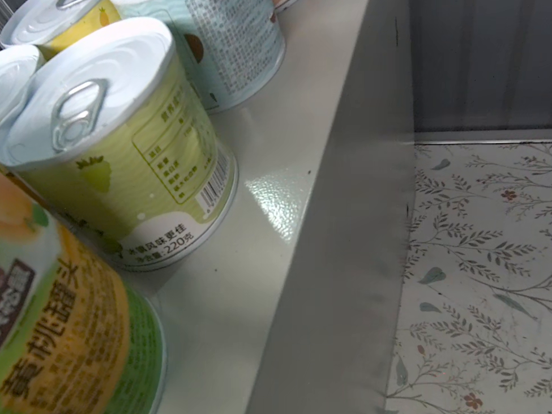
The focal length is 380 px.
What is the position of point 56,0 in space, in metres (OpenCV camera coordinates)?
(-0.124, -0.109, 0.208)

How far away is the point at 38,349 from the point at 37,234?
2.6cm

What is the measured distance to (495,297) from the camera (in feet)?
1.473

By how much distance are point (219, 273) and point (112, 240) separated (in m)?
0.043

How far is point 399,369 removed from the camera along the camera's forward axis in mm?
433

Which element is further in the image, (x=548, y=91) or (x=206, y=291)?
(x=548, y=91)

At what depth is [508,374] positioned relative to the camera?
40.3 cm

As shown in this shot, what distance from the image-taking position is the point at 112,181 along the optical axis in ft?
0.393

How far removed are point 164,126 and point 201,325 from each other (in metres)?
0.066

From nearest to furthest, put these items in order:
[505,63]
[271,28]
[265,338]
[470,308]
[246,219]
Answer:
1. [265,338]
2. [246,219]
3. [271,28]
4. [470,308]
5. [505,63]

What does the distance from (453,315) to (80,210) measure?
436mm

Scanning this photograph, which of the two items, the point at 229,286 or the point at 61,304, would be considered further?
the point at 229,286

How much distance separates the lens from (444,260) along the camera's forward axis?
491mm

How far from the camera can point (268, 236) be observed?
0.482 feet

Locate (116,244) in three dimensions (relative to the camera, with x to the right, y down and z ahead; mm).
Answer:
(-62, 14, 143)

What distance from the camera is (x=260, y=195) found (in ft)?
0.525

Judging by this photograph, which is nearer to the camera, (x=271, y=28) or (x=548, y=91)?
(x=271, y=28)

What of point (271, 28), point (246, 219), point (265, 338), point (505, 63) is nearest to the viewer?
point (265, 338)

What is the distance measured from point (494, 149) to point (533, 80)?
90mm

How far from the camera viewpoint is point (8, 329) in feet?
0.254

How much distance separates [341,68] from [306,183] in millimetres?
66

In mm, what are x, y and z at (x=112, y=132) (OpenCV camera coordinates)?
(-50, -21, 111)

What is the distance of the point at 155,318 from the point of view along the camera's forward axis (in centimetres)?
13.6
